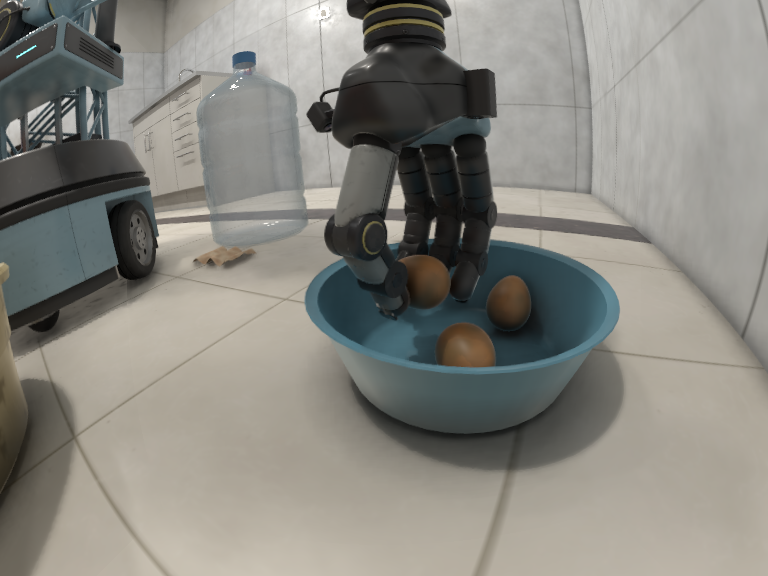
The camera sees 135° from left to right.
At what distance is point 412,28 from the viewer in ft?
0.54

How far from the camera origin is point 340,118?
0.599 ft

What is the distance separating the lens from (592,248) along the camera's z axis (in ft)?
1.78

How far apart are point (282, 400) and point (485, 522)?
0.549 feet

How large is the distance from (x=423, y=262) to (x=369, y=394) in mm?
104

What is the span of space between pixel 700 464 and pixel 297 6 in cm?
271.6

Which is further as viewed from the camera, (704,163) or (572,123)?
(572,123)

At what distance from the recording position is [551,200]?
1.15 metres

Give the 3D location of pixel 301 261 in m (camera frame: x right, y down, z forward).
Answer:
(-0.145, -0.047, 0.562)

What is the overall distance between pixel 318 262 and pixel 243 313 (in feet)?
0.64

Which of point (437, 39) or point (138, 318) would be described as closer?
point (437, 39)

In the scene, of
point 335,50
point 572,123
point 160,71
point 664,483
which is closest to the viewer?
point 664,483

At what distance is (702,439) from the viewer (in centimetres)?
13.3

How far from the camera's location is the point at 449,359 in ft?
0.71

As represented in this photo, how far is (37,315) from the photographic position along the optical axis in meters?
0.30

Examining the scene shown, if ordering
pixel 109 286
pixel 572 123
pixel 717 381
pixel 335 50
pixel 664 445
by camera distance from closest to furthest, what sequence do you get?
pixel 664 445 → pixel 717 381 → pixel 109 286 → pixel 572 123 → pixel 335 50

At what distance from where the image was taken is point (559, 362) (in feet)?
0.44

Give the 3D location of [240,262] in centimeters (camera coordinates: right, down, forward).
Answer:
(-27.8, -4.9, 59.1)

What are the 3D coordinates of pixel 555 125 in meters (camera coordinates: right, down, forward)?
(0.871, -0.825, 1.361)

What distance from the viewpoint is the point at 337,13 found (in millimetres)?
1571

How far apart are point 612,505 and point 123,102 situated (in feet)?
12.92

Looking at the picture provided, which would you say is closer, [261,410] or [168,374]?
[261,410]

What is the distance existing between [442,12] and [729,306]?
1.520 feet
